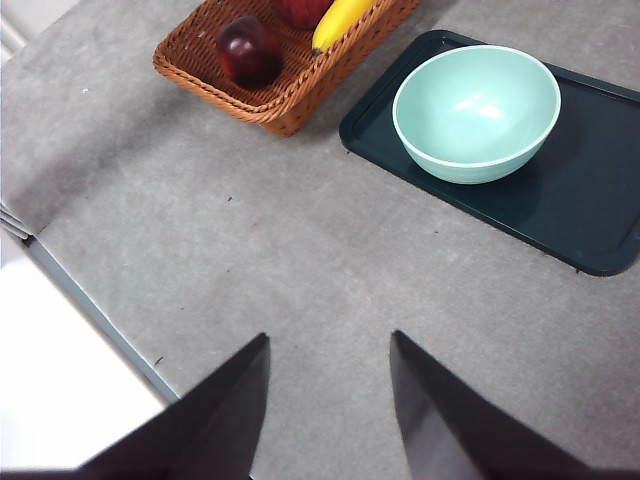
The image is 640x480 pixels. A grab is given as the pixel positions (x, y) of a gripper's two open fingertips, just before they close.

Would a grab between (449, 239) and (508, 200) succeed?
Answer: No

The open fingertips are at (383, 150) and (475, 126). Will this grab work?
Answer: Yes

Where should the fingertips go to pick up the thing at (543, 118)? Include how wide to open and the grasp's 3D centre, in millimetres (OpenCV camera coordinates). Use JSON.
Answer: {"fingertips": [[386, 115], [483, 145]], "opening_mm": 89, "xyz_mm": [87, -92, 379]}

